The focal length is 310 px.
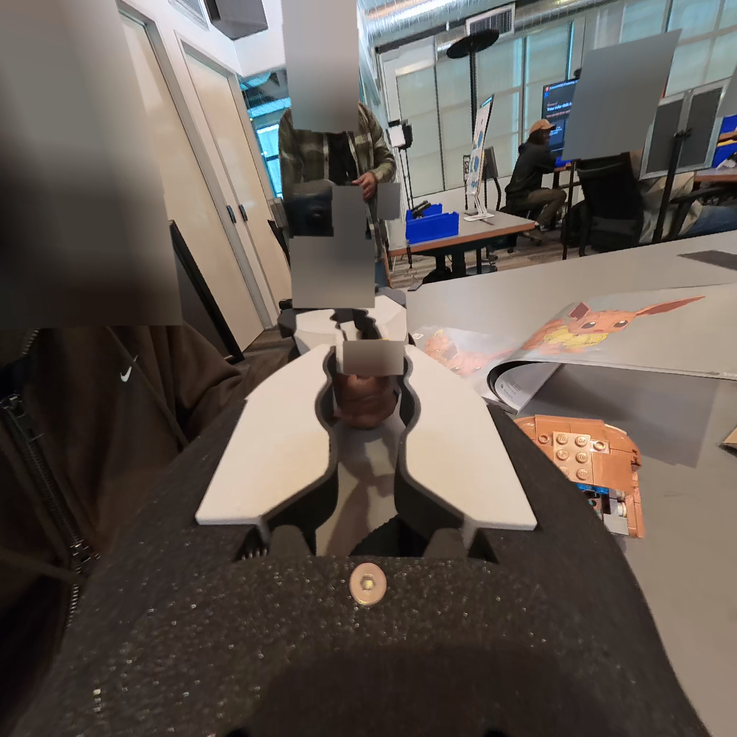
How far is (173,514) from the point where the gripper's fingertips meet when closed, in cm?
9.8

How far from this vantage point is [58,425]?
0.761ft

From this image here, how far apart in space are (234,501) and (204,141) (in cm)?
348.5

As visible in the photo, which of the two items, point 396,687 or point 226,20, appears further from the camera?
point 226,20

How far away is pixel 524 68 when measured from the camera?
488.0 cm

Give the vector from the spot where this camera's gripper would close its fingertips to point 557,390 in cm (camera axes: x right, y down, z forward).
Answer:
(17.6, 2.9, 14.3)

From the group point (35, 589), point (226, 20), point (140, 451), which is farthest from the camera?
point (226, 20)

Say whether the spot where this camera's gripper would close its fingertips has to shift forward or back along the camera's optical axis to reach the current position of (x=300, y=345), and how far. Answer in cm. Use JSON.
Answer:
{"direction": "forward", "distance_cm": 3.8}

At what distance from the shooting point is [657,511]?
0.18 meters

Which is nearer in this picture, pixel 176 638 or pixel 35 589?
pixel 176 638

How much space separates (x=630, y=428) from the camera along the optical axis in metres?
0.23

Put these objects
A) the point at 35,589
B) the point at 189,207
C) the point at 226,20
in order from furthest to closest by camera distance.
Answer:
the point at 226,20, the point at 189,207, the point at 35,589

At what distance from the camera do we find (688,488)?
0.615ft

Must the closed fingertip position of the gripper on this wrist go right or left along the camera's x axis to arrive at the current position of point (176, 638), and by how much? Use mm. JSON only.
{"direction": "left", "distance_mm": 26}

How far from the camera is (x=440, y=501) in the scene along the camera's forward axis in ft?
0.22

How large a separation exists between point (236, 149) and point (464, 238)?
299.2cm

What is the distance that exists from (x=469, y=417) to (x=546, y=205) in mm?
4650

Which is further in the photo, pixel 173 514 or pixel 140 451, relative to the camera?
pixel 140 451

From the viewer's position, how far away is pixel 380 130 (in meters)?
1.49

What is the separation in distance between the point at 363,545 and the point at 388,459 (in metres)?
0.07

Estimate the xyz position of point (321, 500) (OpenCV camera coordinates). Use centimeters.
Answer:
(-1.1, 3.1, 7.2)

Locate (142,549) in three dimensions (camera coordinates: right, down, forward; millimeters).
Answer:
(-42, 33, 57)

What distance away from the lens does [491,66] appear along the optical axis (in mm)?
4904

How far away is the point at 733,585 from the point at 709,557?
13 mm

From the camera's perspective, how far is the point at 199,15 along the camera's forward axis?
272.8 cm

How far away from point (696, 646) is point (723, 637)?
13 millimetres

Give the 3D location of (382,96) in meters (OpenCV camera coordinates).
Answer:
(0.221, -4.303, 4.885)
